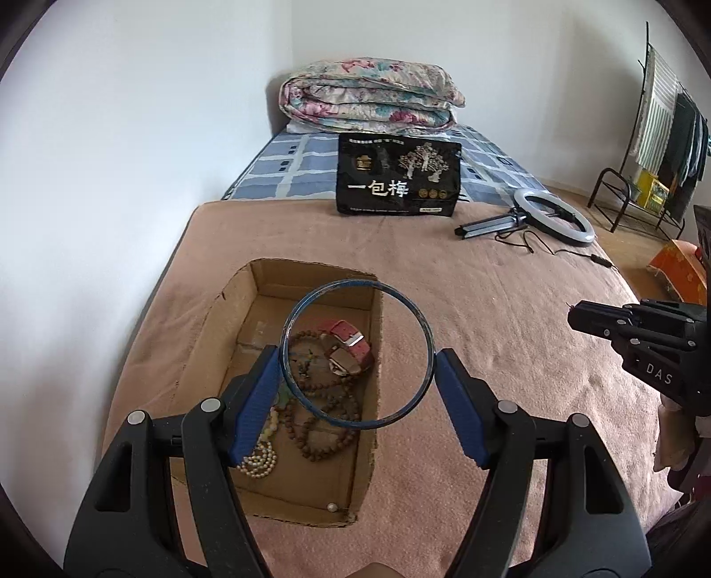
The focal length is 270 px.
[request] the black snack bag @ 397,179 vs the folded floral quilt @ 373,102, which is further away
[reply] The folded floral quilt
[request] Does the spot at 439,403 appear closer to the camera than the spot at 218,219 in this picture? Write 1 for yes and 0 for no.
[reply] 1
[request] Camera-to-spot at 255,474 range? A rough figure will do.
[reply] About 20 cm
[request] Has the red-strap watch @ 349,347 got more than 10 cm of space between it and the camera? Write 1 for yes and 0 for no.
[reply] 1
